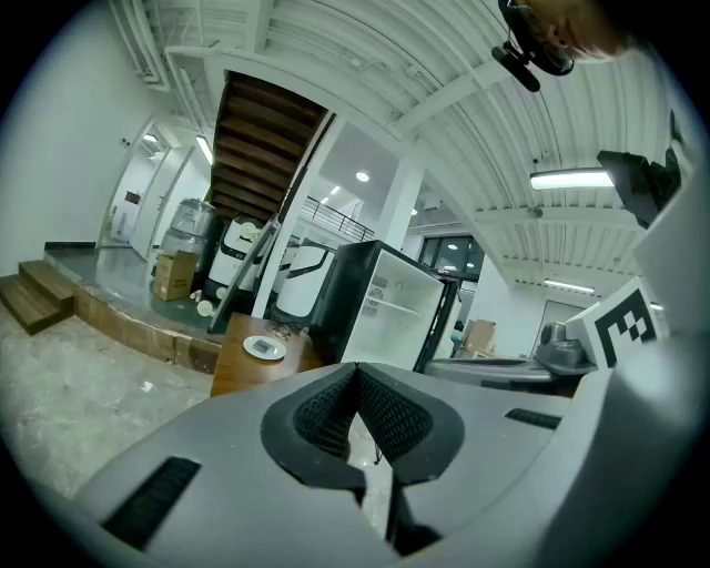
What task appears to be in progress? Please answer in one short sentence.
A gripper appears to be facing an open refrigerator and a round white object, but the exact task is not clear.
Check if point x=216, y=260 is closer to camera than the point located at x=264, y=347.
No
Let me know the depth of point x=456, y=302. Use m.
About 0.84 m
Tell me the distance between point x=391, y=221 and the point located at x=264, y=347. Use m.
About 1.71 m
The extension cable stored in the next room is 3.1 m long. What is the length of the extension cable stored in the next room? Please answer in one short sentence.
The extension cable is 3.1 m long.
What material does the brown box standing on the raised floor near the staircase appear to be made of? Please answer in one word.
Cardboard
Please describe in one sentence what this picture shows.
A fisheye view over a grey gripper with dark textured fingers shows an indoor space with a small open refrigerator, a wooden surface holding a round white object, a staircase, and part of a person's face at the top.
